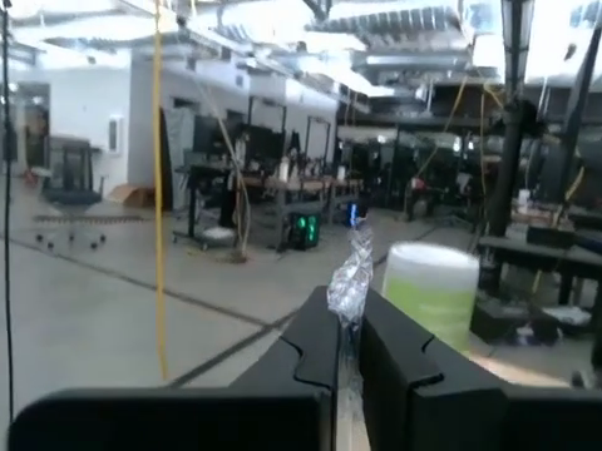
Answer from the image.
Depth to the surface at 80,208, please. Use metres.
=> The surface at 80,208 sits about 4.65 m away.
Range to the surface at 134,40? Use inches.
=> The surface at 134,40 sits about 218 in away.
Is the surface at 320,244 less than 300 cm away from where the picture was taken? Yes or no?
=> No
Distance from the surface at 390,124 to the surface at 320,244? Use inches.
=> They're about 72 in apart.
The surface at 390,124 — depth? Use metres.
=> Looks like 5.29 m.
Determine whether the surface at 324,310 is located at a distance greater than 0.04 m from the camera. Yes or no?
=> Yes
